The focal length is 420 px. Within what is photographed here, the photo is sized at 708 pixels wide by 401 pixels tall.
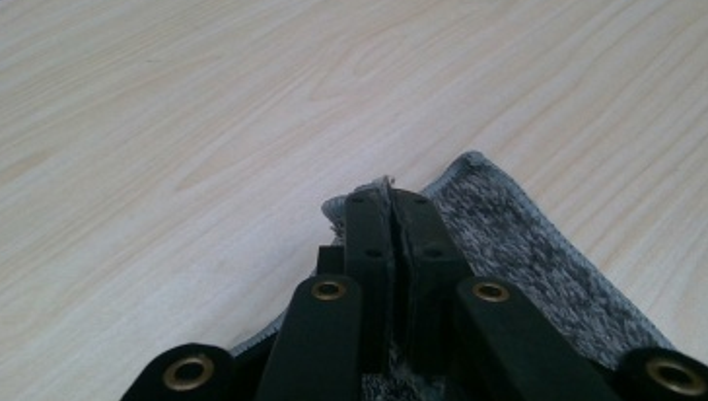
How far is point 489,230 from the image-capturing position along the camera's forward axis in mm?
170

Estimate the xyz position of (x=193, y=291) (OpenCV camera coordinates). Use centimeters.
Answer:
(-6.3, 3.6, 16.5)

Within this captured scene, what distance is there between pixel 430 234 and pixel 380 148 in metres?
0.105

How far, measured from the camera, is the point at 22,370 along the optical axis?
15.3cm

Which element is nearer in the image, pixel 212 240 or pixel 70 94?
pixel 212 240

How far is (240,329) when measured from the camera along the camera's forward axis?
0.519 feet

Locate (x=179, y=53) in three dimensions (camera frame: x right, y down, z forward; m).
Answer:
(-0.090, -0.076, 0.218)

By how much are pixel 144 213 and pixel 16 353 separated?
0.068 metres

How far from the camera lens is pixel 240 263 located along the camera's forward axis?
0.555 feet

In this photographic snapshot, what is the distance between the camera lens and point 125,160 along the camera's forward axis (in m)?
0.191

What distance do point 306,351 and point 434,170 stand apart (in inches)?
5.42

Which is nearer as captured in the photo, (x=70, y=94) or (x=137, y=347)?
(x=137, y=347)

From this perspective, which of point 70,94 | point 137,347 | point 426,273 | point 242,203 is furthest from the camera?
point 70,94

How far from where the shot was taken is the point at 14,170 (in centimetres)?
18.9

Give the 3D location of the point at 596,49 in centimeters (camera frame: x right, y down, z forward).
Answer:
(12.3, -7.7, 21.5)

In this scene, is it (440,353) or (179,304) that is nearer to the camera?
(440,353)

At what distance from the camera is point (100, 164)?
0.624 feet

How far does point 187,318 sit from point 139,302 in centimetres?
2.1

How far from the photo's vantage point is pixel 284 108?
0.202 metres

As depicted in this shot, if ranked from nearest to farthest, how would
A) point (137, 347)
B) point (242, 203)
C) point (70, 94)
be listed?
point (137, 347) → point (242, 203) → point (70, 94)

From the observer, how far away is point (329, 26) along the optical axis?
22.5 cm

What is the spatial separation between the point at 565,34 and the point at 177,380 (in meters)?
0.239

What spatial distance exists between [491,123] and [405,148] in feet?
0.139
